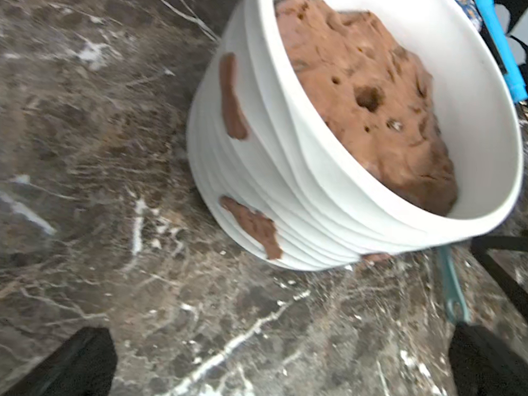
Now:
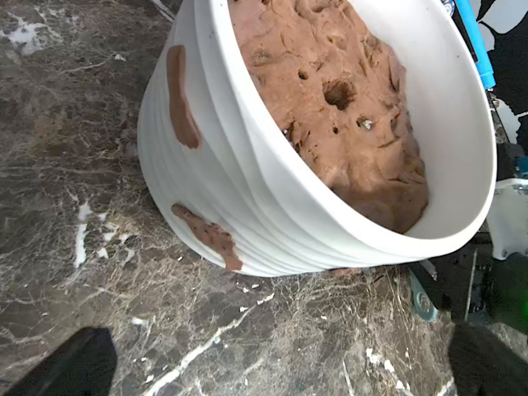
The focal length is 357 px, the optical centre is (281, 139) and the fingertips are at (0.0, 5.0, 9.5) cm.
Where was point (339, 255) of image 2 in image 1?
[377, 236]
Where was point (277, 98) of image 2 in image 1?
[313, 100]
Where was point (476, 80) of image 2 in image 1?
[502, 87]
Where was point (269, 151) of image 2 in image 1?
[313, 138]
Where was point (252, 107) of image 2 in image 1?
[298, 101]
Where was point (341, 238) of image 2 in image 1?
[380, 218]
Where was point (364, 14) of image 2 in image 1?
[391, 27]
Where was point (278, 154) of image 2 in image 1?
[321, 140]
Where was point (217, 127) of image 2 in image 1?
[265, 119]
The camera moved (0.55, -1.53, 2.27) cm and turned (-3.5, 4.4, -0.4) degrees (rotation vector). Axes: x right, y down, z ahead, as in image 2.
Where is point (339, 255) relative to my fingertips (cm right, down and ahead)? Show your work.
In image 1: (377, 236)
Lens distortion: small
With the camera's turn undone = (377, 236) rotated by (3.5, -4.4, 0.4) degrees = (346, 212)
Shift in y = 212 - 255 = -43 px
Pixels from centre = 212 - 139 = 73 px
Depth = (focal length × move down - pixels from centre × move ahead) / shift = (357 × (-1.53) - 73 × 2.27) / (-43) = (-546.21 - 165.71) / (-43) = -711.92 / (-43) = 16.6 cm
Right of the camera ≈ 2.7 cm
Down from the camera ≈ 5.1 cm
Offset = (right, down, depth) - fingertips = (2.7, 5.1, 16.6) - (0.0, 5.0, 9.5) = (2.7, 0.1, 7.1) cm
Is that point where the fingertips would close? no
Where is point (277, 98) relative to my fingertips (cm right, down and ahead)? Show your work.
In image 1: (313, 100)
Lens distortion: small
With the camera's turn undone = (313, 100) rotated by (3.5, -4.4, 0.4) degrees = (286, 78)
Shift in y = 78 - 98 = -20 px
Pixels from centre = 78 - 139 = -61 px
Depth = (focal length × move down - pixels from centre × move ahead) / shift = (357 × (-1.53) - (-61) × 2.27) / (-20) = (-546.21 - (-138.47)) / (-20) = -407.74 / (-20) = 20.4 cm
Right of the camera = (x - centre x) × depth / focal length = (277 - 281) × 20.4 / 357 = -0.2 cm
Down from the camera = (y - centre y) × depth / focal length = (98 - 139) × 20.4 / 357 = -2.3 cm
Offset = (right, down, depth) - fingertips = (-0.2, -2.3, 20.4) - (0.0, 5.0, 9.5) = (-0.2, -7.3, 10.9) cm
Is that point where the fingertips would close? no
